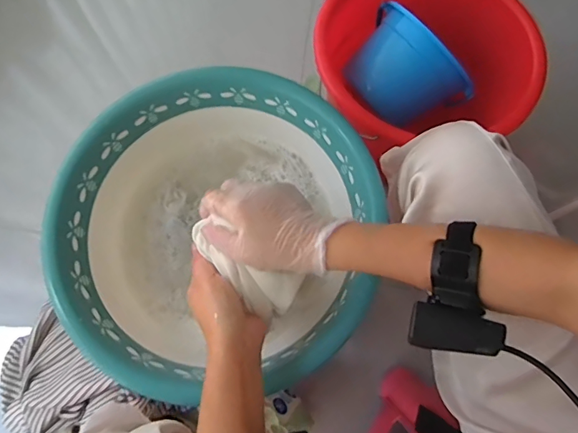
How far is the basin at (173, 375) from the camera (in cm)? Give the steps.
Endpoints: (43, 220), (387, 217)
Real size ≈ 42.0 cm
Apparent size = sqrt((387 - 43)^2 + (220 - 217)^2) = 344 px
Focal length ≈ 460 px
Depth = focal length * real size / apparent size = 460 * 42.0 / 344 = 56.2 cm
